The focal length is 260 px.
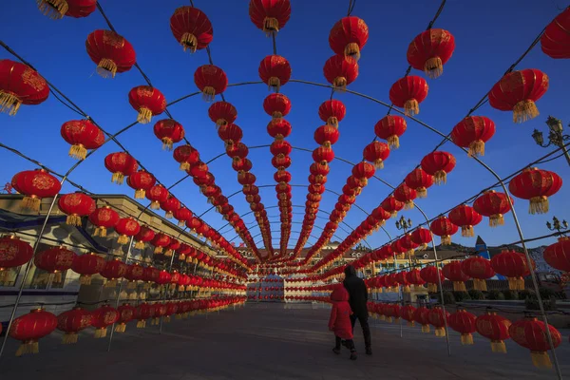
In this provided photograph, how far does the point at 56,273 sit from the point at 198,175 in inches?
170

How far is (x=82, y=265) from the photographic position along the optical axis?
610cm

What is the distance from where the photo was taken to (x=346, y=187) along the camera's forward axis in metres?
10.1

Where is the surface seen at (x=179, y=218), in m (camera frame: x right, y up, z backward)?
(-4.05, -1.07, -9.98)

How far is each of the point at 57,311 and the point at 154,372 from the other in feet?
31.9

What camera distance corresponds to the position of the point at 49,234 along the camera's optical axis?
1047cm

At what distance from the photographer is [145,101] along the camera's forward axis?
4.89 metres

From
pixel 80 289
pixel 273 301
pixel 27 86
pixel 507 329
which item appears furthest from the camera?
pixel 273 301

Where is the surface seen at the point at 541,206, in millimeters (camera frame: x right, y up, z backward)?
(3924, -255, -3996)

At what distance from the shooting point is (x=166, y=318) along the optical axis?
10.4 metres

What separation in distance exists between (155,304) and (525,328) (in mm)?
9768

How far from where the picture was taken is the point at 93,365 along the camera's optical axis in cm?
516

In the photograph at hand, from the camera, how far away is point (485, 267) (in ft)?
16.5

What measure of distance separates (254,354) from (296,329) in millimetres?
5167

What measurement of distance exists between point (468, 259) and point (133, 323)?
1353 cm

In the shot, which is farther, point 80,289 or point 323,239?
point 323,239

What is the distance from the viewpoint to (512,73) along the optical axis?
3.55 metres

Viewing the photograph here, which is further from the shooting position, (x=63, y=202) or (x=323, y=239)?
(x=323, y=239)

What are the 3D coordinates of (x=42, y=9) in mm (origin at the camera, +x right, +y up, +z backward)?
(-2814, 2098, -3023)

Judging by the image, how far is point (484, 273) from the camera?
16.5 feet

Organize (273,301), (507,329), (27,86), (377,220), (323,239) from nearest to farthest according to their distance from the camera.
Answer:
(27,86), (507,329), (377,220), (323,239), (273,301)

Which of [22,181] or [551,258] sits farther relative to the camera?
[22,181]

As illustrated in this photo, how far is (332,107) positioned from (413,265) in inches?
218
